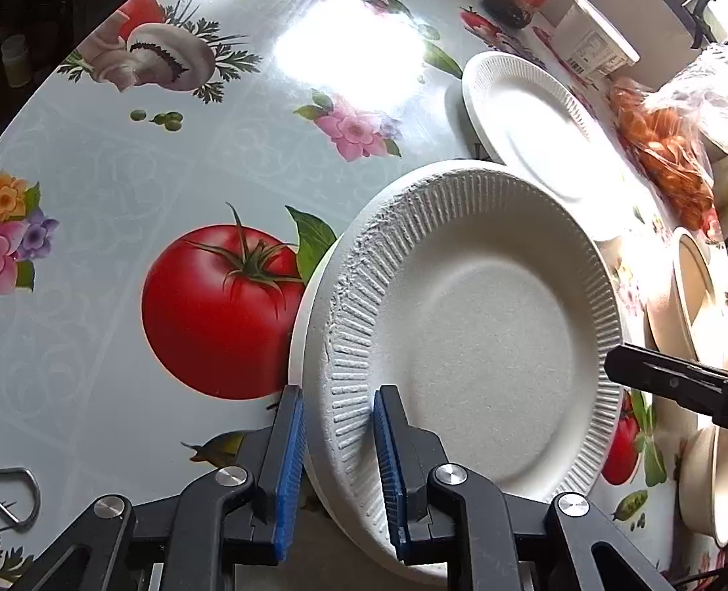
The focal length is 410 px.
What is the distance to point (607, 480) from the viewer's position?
0.200 meters

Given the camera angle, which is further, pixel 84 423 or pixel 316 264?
pixel 316 264

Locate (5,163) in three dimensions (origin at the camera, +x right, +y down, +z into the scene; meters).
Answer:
(-0.146, -0.055, 0.110)

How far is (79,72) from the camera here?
0.133 metres

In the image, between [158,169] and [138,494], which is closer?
[138,494]

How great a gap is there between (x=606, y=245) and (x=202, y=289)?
293 mm

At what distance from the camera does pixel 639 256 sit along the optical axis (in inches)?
12.26

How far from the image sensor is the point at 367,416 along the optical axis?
0.122 metres

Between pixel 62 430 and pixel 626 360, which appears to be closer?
pixel 62 430

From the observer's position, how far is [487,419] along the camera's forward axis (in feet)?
0.499

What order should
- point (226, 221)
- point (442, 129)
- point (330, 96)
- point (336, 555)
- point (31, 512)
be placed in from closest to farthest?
point (31, 512) → point (336, 555) → point (226, 221) → point (330, 96) → point (442, 129)

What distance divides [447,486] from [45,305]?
0.139 meters

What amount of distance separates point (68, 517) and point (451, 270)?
0.169 meters

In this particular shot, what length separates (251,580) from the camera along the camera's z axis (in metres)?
0.111

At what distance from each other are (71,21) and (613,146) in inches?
22.49

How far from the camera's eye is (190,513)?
6.3 cm

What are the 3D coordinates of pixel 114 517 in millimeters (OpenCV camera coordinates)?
(-47, 43, 58)

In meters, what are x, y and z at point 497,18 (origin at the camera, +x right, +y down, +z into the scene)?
(0.165, -0.327, 0.379)

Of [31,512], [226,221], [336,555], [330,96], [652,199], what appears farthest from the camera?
[652,199]

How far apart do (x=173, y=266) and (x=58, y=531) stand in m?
0.107

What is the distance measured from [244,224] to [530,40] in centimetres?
45.7

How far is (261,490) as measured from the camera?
0.239 feet

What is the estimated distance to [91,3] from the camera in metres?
0.202
